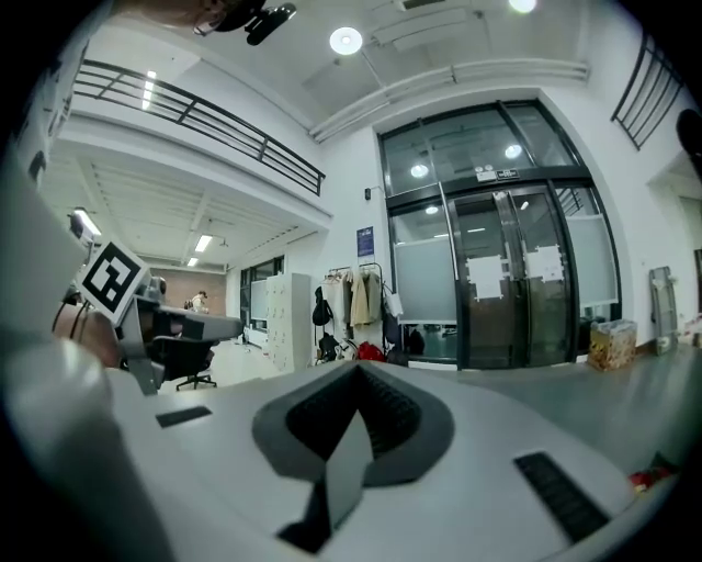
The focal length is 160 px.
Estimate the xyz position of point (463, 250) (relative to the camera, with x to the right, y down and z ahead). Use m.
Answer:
(1.534, -0.369, 2.113)

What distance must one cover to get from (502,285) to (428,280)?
42.00 inches

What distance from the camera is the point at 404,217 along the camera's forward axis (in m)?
2.671

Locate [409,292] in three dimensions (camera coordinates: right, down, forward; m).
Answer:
(0.838, 0.254, 2.526)

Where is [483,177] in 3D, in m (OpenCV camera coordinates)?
(1.890, -1.485, 1.877)

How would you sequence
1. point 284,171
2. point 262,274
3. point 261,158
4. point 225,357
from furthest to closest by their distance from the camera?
1. point 262,274
2. point 225,357
3. point 284,171
4. point 261,158

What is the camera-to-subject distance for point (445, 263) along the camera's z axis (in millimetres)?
2260

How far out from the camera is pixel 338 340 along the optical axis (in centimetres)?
257.3

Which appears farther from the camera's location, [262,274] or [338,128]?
[262,274]

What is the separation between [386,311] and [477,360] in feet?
4.963

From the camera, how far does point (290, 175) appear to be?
105.82 inches

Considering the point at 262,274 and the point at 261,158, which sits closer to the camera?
the point at 261,158

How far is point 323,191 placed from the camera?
3.299 m

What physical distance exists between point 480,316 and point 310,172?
4061 millimetres

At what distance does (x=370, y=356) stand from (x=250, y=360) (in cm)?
293.1

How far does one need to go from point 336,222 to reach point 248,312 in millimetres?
4650

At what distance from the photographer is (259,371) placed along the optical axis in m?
2.569

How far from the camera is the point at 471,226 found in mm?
2069

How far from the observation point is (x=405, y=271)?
2.587 metres

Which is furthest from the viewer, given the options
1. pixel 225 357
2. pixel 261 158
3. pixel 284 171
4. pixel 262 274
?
pixel 262 274

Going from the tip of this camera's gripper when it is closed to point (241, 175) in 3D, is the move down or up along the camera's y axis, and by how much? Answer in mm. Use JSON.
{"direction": "up", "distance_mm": 1371}

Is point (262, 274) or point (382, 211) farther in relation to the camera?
point (262, 274)

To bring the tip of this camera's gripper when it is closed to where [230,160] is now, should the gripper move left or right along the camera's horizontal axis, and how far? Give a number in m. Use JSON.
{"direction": "left", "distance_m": 1.543}

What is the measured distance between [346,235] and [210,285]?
6.228 m

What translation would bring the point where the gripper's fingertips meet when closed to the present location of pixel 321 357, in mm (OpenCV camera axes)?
(-533, 1201, 2266)

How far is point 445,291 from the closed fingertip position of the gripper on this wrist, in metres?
2.502

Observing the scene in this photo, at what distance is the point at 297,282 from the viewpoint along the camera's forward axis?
2.924 m
